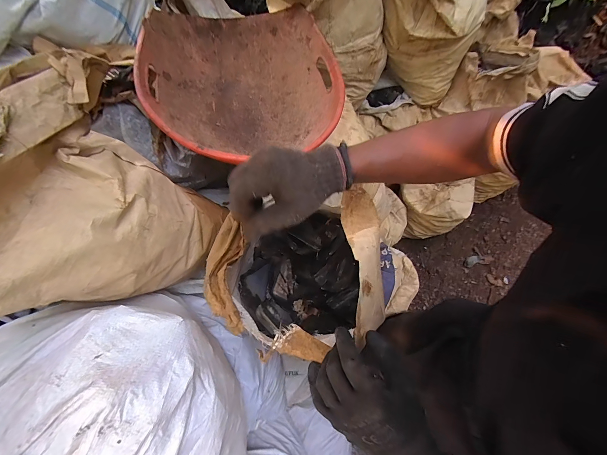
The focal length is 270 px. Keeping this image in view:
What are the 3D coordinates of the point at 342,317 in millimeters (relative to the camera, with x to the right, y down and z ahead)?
(80, 183, 554)

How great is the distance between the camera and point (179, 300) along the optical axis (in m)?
0.569

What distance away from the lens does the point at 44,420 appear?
1.131 ft

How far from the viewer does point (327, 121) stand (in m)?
0.583

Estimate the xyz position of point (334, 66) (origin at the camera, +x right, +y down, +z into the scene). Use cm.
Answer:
(6.5, -33.5, 56.8)

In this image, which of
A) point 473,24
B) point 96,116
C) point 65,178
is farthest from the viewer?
point 473,24

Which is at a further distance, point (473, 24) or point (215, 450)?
point (473, 24)

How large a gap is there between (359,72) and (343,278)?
607mm

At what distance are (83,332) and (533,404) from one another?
0.544m

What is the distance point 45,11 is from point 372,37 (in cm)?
70.2

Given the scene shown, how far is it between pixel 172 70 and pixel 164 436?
65.6 centimetres

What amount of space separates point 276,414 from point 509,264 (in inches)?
48.40

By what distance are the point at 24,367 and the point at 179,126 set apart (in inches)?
18.01

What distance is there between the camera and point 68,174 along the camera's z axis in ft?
1.218

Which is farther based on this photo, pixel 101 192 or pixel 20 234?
pixel 101 192

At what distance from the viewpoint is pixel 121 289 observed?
1.350 ft

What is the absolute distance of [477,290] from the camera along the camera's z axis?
1.255 meters

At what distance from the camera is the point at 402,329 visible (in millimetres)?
643

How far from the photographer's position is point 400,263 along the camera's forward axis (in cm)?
102.8

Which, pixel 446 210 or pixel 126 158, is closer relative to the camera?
pixel 126 158

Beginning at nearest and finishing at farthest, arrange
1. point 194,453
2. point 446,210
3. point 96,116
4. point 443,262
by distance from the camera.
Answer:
point 194,453, point 96,116, point 446,210, point 443,262

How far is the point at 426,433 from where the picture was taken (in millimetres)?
272

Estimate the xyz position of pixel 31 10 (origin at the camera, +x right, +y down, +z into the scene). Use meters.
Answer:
(-0.494, -0.394, 0.496)
